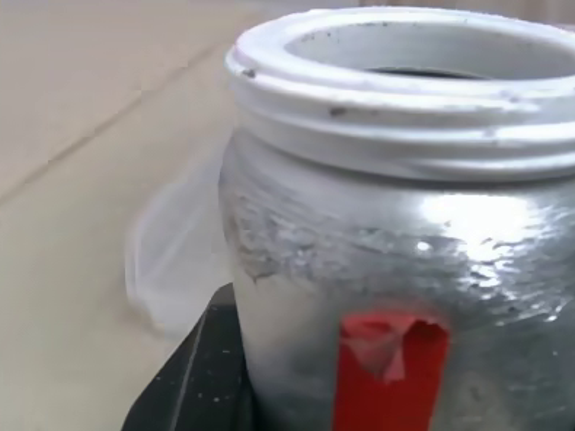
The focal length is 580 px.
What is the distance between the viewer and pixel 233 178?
62mm

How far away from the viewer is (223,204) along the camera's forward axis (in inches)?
2.52

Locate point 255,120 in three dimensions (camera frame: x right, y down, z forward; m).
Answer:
(-0.003, -0.009, 0.058)

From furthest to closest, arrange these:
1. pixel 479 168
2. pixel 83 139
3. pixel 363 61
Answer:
pixel 83 139
pixel 363 61
pixel 479 168

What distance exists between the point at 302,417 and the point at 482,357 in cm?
2.0

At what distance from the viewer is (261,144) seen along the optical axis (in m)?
0.06

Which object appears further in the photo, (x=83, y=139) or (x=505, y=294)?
(x=83, y=139)

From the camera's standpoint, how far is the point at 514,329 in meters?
0.05

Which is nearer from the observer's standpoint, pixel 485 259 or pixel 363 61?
pixel 485 259

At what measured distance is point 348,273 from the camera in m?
0.06

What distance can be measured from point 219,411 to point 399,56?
0.159 ft

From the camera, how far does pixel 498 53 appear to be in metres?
0.07

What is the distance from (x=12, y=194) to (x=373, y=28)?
1.028ft

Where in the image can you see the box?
(169,252)

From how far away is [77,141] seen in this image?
1.294ft

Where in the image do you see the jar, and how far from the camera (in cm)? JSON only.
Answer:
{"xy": [430, 248], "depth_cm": 5.3}

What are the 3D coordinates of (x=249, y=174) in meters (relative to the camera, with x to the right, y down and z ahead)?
(-0.004, -0.004, 0.060)

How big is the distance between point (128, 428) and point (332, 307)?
2.6cm

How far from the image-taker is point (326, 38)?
71 millimetres
